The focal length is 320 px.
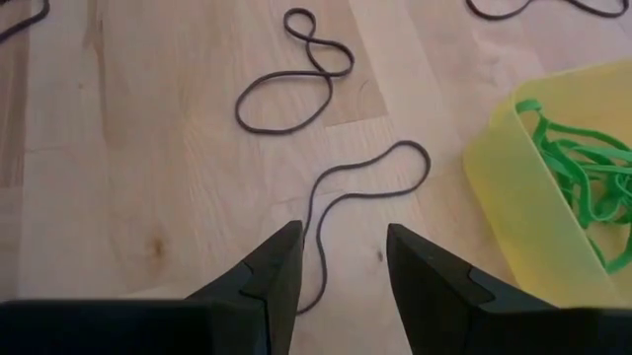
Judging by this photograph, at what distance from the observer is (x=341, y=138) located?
0.22 m

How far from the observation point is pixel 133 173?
0.649 ft

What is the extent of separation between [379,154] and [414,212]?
45 millimetres

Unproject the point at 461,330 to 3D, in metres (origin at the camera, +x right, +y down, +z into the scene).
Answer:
(0.028, 0.030, 0.063)

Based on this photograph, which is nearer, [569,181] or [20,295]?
[20,295]

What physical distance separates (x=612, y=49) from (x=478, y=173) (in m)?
0.19

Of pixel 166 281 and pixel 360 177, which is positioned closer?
pixel 166 281

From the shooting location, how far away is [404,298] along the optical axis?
89mm

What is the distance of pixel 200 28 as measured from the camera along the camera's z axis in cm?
23.9

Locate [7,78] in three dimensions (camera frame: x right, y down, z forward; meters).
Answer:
(-0.206, -0.067, 0.211)

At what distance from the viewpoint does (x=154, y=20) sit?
9.35 inches

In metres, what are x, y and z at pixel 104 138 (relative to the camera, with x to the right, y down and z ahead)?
(-0.138, -0.027, 0.203)

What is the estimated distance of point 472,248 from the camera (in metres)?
0.20

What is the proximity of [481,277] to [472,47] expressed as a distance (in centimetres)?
24.5

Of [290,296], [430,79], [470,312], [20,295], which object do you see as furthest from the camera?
[430,79]

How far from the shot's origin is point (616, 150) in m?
0.21

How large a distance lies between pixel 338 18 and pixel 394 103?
86 millimetres

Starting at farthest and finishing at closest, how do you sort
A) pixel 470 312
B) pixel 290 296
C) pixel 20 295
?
pixel 20 295
pixel 290 296
pixel 470 312

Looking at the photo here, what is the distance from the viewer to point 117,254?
0.18 metres

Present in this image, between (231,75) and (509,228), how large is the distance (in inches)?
8.17

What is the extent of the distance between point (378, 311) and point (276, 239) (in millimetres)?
121

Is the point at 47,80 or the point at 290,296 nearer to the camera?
the point at 290,296

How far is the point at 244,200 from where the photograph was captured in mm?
198
